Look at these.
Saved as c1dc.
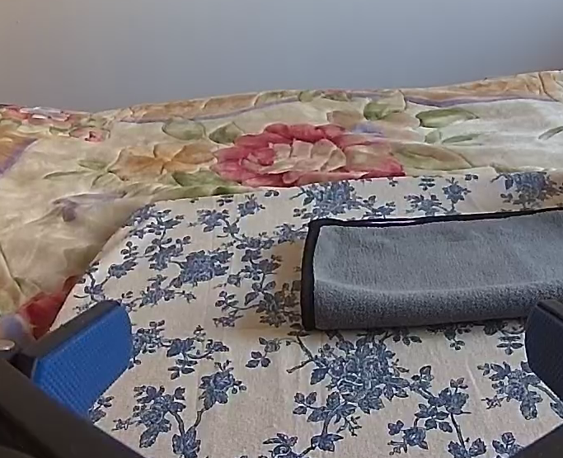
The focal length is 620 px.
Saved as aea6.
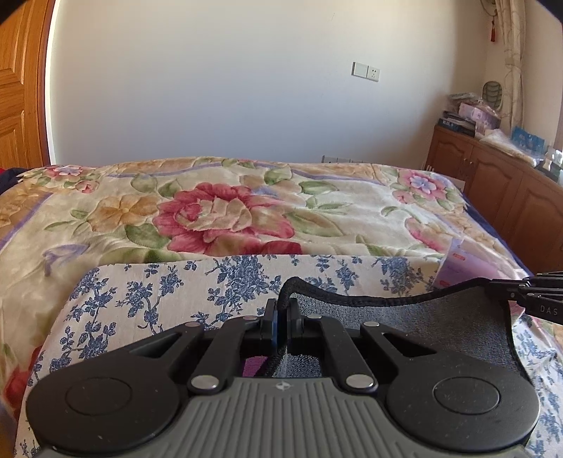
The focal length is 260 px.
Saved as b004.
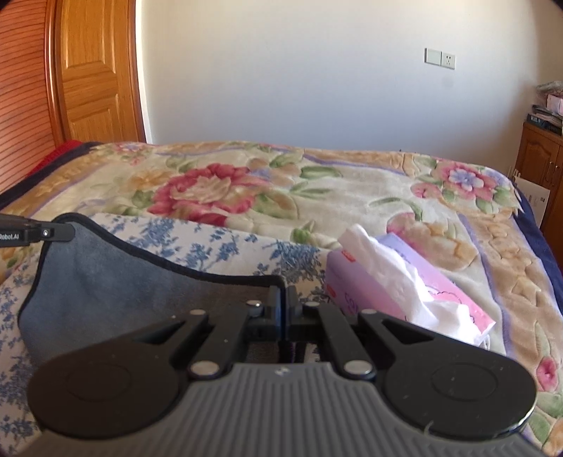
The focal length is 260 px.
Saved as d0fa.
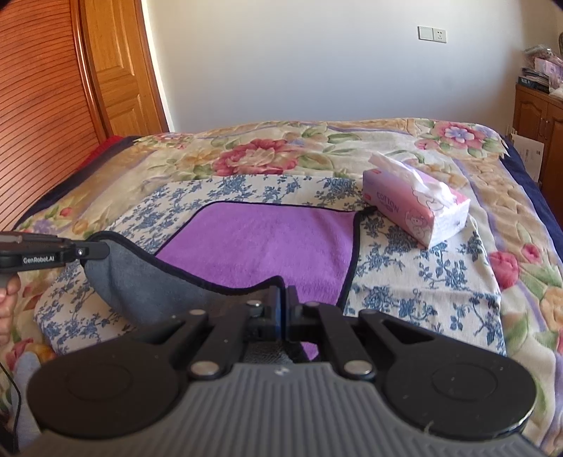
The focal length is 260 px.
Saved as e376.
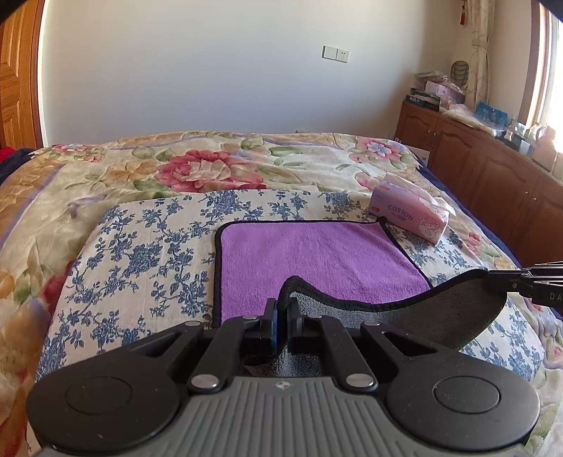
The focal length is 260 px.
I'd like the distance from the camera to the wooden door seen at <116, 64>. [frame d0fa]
1263 millimeters
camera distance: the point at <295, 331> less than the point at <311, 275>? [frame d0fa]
yes
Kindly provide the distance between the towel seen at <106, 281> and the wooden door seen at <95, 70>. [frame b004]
1748 millimeters
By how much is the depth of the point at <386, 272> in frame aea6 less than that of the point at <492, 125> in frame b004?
665 millimeters
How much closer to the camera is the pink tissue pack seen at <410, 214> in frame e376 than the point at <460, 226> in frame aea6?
153 millimeters
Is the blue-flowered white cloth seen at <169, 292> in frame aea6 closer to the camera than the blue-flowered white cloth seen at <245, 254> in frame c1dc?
yes
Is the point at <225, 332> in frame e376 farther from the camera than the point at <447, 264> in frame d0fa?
no
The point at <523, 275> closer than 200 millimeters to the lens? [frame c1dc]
no
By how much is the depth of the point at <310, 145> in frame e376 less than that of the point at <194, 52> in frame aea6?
224 millimeters
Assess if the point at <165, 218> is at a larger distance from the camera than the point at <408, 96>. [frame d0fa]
no
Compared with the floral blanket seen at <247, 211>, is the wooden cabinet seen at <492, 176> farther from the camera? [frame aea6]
yes
